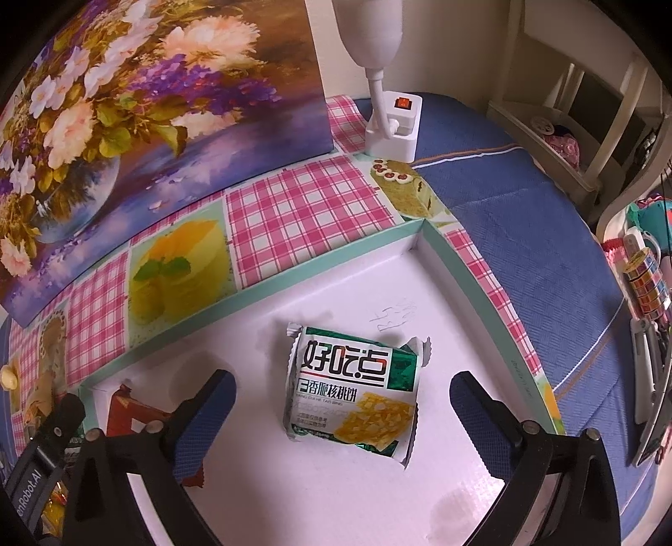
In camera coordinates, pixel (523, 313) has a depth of 0.151 m.
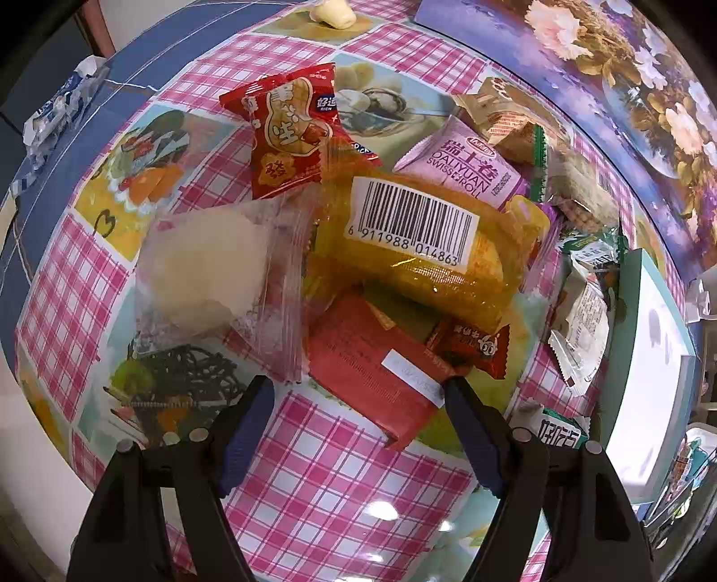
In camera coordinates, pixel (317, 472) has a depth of 0.125 m.
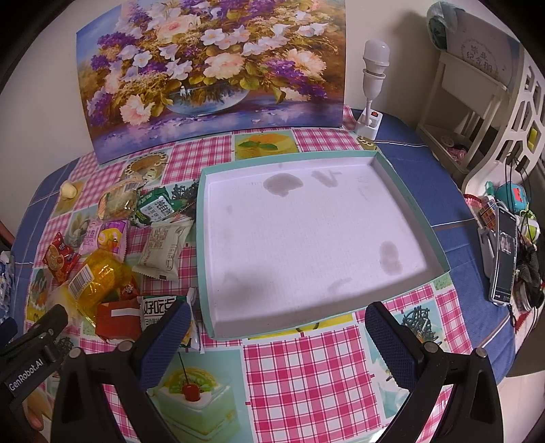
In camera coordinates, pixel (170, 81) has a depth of 0.281 m.
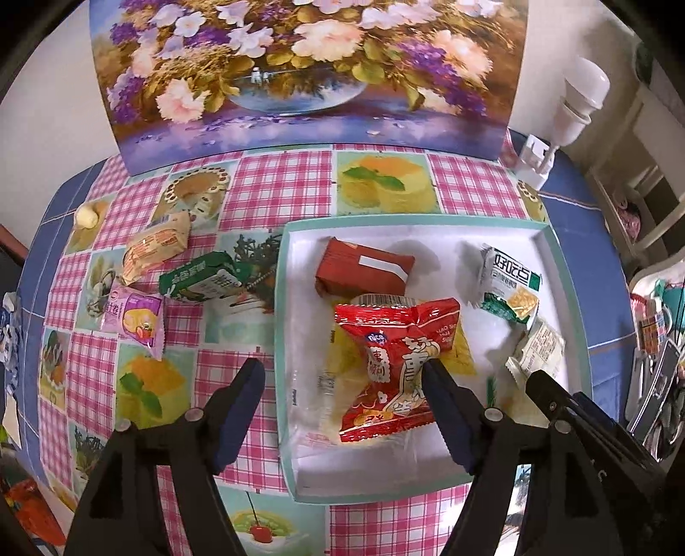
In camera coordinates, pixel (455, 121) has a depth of 0.260 m.
